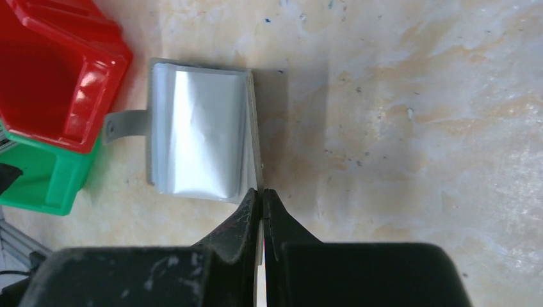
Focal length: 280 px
Can you tell how far the surface at (139,244) is from the camera? Answer in inches. Number only.
12.5
Tell me the distance between the camera and the surface at (32,49). Answer in inches. Number only.
12.6
Which lies at a shorter distance from the camera: the surface at (526,141) or the surface at (288,68)?
surface at (526,141)
How far is the surface at (34,126) from me, looking through this camera? Answer in inches. Number only.
10.2
what is distance between the surface at (288,68) and the surface at (34,126)
Answer in inches. Number only.
9.9
